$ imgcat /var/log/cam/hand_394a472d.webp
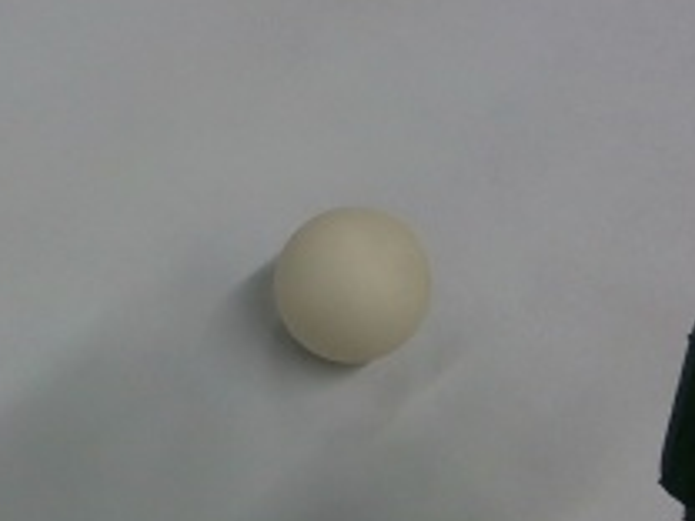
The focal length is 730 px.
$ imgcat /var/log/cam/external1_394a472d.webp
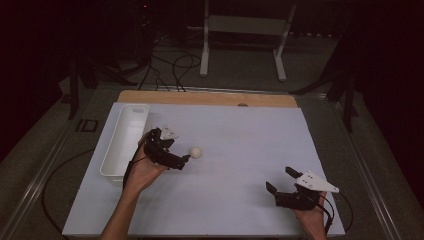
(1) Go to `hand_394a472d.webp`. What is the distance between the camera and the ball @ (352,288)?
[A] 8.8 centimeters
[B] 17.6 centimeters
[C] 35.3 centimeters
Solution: B
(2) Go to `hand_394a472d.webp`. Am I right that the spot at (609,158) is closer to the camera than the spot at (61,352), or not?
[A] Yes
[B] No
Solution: B
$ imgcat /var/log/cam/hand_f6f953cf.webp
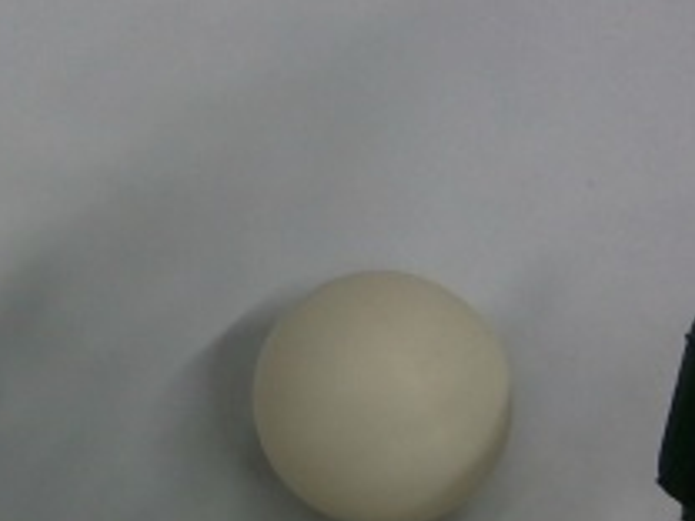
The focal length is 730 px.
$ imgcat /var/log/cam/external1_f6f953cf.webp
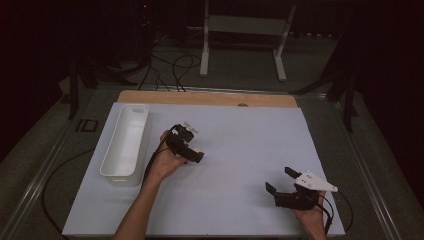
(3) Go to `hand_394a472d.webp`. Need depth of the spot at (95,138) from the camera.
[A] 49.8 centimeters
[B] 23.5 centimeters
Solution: B
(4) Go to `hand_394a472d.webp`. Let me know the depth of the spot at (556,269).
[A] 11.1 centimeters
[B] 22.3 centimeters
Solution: B
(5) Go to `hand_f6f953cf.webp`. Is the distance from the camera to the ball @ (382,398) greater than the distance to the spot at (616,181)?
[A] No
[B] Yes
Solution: A
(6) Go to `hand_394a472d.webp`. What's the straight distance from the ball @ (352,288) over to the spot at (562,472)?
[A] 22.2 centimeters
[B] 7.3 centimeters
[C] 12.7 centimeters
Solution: B
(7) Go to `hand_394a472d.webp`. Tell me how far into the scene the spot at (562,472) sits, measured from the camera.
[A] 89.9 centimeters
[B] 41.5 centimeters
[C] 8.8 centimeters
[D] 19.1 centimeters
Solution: D
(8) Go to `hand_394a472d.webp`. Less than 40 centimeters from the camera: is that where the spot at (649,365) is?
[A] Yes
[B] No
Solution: A
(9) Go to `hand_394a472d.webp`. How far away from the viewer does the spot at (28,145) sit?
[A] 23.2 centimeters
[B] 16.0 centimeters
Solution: A
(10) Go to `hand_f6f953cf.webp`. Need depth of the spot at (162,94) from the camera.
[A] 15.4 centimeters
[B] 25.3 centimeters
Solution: A
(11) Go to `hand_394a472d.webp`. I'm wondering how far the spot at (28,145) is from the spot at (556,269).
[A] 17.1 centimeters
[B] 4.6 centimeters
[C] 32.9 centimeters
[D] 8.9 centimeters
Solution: A
